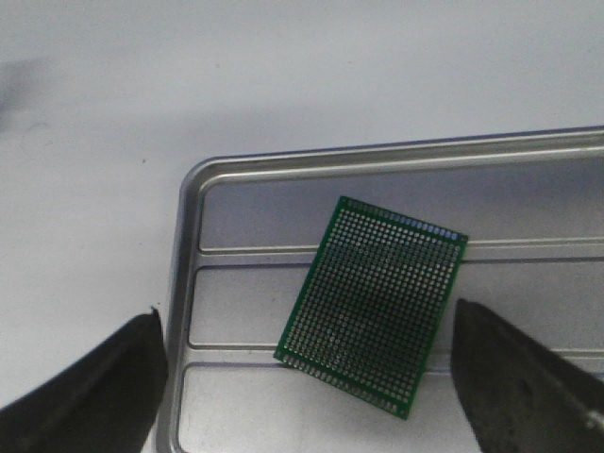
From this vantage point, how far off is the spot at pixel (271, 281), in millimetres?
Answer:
Its depth is about 219 millimetres.
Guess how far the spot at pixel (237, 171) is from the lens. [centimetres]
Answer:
Roughly 24.2 centimetres.
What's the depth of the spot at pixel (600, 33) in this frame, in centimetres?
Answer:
That's 22.9 centimetres.
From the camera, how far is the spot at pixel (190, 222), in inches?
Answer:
About 9.3 inches.
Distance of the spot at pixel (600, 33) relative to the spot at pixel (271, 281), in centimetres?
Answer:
~20.2 centimetres
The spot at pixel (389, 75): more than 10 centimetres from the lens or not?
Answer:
yes
